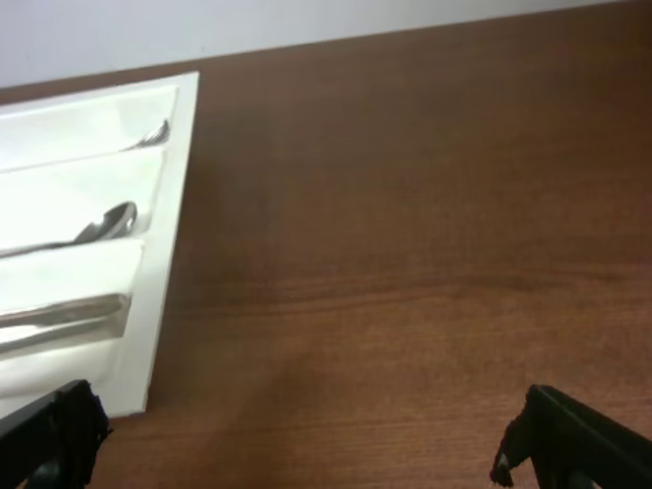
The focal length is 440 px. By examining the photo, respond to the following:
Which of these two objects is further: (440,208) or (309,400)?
(440,208)

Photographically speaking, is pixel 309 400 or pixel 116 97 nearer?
pixel 309 400

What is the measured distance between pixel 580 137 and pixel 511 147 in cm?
5.9

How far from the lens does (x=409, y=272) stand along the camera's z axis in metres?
0.304

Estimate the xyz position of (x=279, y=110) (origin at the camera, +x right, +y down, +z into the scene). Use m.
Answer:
(-0.052, -0.148, 0.486)

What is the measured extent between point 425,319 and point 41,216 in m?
0.319

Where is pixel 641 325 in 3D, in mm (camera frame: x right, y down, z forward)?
(180, 46, 257)

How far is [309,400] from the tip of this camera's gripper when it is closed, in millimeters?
163

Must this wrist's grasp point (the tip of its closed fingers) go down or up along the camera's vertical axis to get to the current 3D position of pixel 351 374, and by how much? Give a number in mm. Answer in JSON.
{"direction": "down", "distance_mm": 40}

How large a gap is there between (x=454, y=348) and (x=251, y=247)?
165 millimetres

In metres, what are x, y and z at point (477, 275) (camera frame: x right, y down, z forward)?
(0.100, 0.020, 0.295)

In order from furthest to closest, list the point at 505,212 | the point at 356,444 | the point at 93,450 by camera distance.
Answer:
the point at 505,212 > the point at 356,444 > the point at 93,450

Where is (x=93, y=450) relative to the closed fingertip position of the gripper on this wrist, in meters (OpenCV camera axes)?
(-0.045, 0.009, -0.004)

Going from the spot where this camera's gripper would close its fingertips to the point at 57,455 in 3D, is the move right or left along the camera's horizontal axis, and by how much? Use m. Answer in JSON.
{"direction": "left", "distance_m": 0.045}

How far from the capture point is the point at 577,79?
449 mm

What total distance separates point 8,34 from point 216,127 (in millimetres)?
309

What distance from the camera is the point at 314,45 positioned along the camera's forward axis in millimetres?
592

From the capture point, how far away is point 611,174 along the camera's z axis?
1.135ft

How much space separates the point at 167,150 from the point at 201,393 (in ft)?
0.623

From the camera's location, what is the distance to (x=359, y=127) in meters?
0.441

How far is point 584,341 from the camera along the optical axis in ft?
0.831

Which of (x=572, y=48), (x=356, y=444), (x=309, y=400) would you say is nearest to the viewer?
(x=356, y=444)

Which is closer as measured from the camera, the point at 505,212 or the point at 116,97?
the point at 505,212

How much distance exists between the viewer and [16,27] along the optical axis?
52.3 centimetres

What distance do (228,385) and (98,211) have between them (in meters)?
0.196

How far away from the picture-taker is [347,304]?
0.291 meters

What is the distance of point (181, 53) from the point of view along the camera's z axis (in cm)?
56.6
